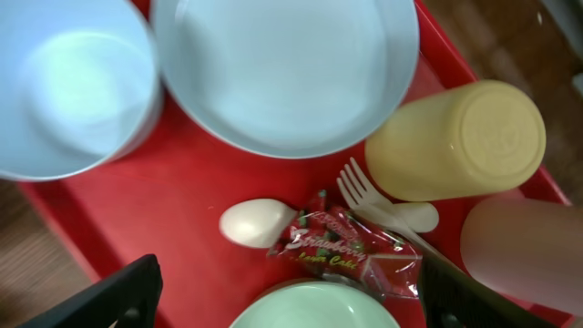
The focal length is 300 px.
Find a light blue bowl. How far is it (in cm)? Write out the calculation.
Pixel: (288, 71)
Endpoints: (165, 79), (411, 79)
Span in the image = 411 − 165 = 246 px
True span ≈ 16.5 cm
Depth = focal length × true span ÷ span in the image = 300 × 16.5 ÷ 246 = 20.1 cm
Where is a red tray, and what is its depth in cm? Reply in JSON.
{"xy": [142, 206], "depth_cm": 20.4}
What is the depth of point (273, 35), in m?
0.218
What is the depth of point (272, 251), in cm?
20.2
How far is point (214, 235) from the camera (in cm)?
20.8
